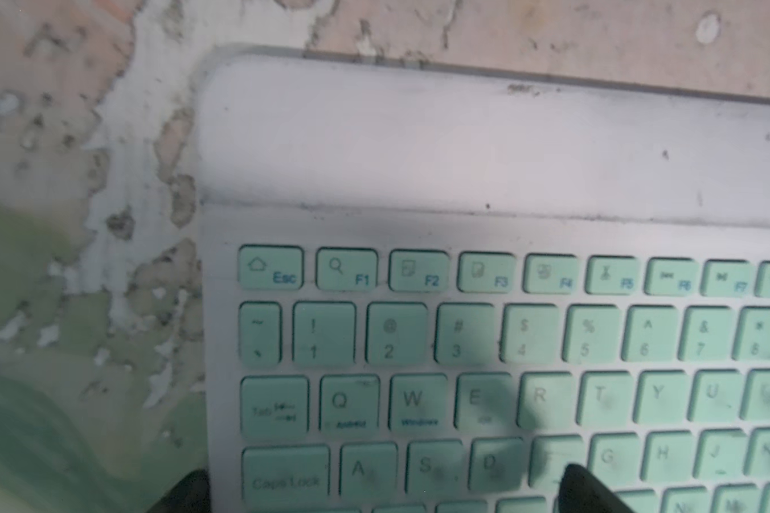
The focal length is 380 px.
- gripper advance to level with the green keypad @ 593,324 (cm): 1.1
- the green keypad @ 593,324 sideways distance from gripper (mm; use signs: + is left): -49
